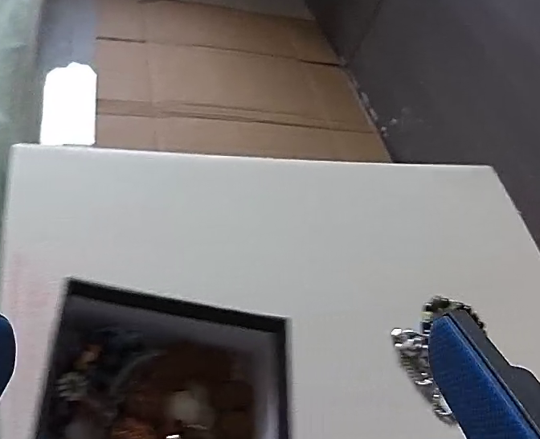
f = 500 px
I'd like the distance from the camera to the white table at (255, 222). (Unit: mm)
334 mm from the camera.
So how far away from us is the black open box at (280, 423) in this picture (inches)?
The depth is 8.2 in.
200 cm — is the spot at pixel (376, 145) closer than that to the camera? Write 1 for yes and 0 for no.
1
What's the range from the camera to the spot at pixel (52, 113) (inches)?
It's about 35.5 in away.
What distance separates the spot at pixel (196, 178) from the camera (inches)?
It's 13.3 in away.
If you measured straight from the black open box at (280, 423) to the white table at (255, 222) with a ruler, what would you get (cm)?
~15.6 cm
